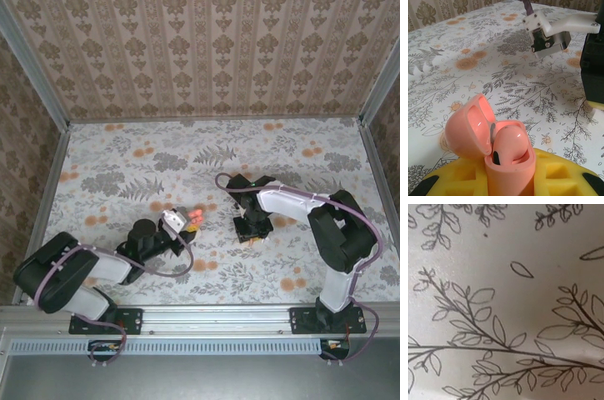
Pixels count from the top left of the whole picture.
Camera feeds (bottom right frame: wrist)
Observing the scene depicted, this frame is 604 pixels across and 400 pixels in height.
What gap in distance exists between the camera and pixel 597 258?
0.255 feet

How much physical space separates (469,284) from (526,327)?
0.017m

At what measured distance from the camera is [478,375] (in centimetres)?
9.9

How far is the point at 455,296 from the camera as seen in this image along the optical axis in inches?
3.48

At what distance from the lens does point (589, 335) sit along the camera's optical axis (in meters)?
0.087

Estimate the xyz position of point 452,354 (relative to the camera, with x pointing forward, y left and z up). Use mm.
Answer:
(97, 13, -13)

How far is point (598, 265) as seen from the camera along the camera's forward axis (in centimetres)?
7.8

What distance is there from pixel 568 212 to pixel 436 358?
5.1 cm

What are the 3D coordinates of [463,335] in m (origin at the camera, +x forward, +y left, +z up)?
(0.094, 0.010, -0.008)

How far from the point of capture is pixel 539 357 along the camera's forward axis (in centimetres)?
9.3

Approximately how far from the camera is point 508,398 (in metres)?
0.102

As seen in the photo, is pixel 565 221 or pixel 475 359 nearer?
pixel 565 221

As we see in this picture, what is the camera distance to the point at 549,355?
0.302 feet

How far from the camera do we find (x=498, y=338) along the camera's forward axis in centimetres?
9.2

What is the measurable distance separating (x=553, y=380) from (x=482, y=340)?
2.1 centimetres

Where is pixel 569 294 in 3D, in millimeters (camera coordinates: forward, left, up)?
(83, -14, 2)

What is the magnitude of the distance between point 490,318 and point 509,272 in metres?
0.013

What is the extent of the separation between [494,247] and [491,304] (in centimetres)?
1.4
